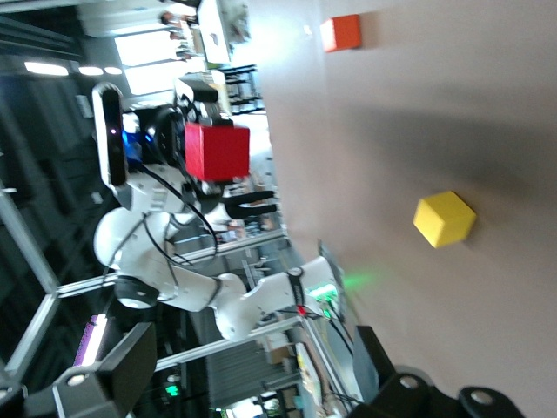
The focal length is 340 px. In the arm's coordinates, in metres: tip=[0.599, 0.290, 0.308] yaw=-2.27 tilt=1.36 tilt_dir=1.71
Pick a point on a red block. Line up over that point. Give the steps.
Red block: pixel (227, 157)
Where the gripper would land: right of the picture
Gap right in the picture ≈ -0.192 m
Gap up in the picture ≈ -0.064 m
Picture right, in the arm's axes = (cos(yaw), sin(yaw)) = (cos(-2.27), sin(-2.27)) = (-0.644, -0.765)
Picture up, in the arm's axes = (-sin(yaw), cos(yaw)) = (0.765, -0.644)
Move = gap right × picture right + gap up × picture up = -0.192 × (-0.644, -0.765) + (-0.064) × (0.765, -0.644) = (0.075, 0.188) m
Goal = tip + move = (0.599, 0.290) + (0.075, 0.188) = (0.674, 0.478) m
Length of the move = √(0.075² + 0.188²) = 0.202 m
Lined up before the move (within 0.02 m)? 0.202 ≥ 0.02, so no
